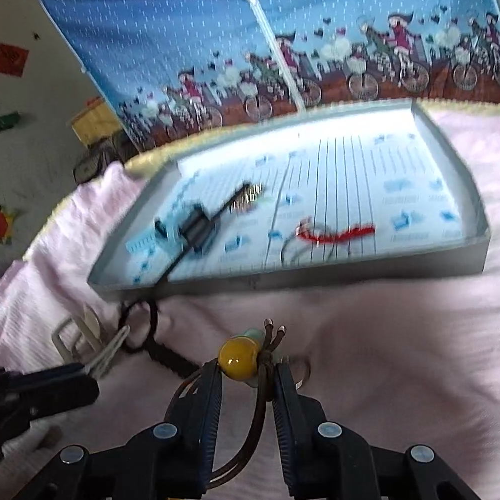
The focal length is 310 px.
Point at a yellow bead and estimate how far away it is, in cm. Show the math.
Location: (238, 355)
Opposite edges: (236, 380), (240, 335)
Apparent span = √((240 − 236)² + (380 − 335)²) = 45 px
Real span ≈ 1.7 cm
Distance = focal length × real span ÷ apparent span = 310 × 1.7 ÷ 45 = 11.7 cm
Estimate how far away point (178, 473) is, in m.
0.065
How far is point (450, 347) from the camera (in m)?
0.135
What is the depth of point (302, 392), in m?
0.159
